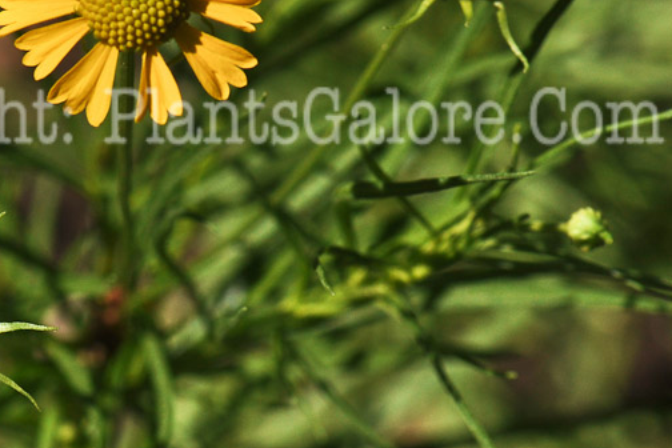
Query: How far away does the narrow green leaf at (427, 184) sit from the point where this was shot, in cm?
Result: 10.4 cm from the camera.
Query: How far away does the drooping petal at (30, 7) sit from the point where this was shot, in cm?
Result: 10.7 cm from the camera.
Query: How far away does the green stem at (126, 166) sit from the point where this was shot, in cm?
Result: 11.1 cm from the camera.
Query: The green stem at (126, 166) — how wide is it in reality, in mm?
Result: Around 1 mm across.
